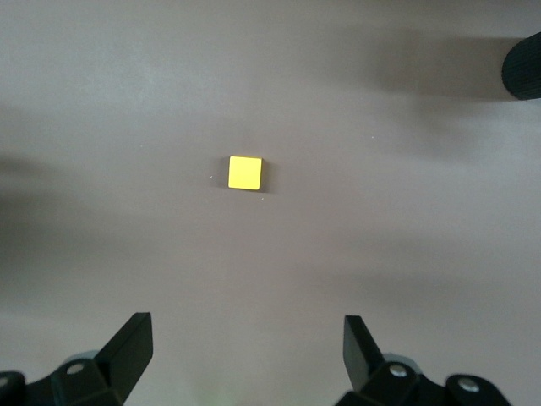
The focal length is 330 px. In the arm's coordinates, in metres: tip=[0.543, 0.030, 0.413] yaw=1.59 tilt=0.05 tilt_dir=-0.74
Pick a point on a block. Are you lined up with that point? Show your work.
Block: pixel (245, 168)
Where the gripper would land: (272, 202)
Error right in the picture: about -0.041 m
Error up in the picture: about 0.061 m
Picture right, in the arm's axes = (cos(yaw), sin(yaw)) = (cos(1.59), sin(1.59)) = (-0.019, 1.000)
Picture up, in the arm's axes = (-sin(yaw), cos(yaw)) = (-1.000, -0.019)
Move = error right * picture right + error up * picture up = -0.041 * (-0.019, 1.000) + 0.061 * (-1.000, -0.019) = (-0.060, -0.042) m
Goal = tip + move = (0.543, 0.030) + (-0.060, -0.042) = (0.483, -0.012) m
Length of the move = sqrt((-0.060)^2 + (-0.042)^2) = 0.073 m
Lined up (within 0.02 m)? 0.073 >= 0.02, so no
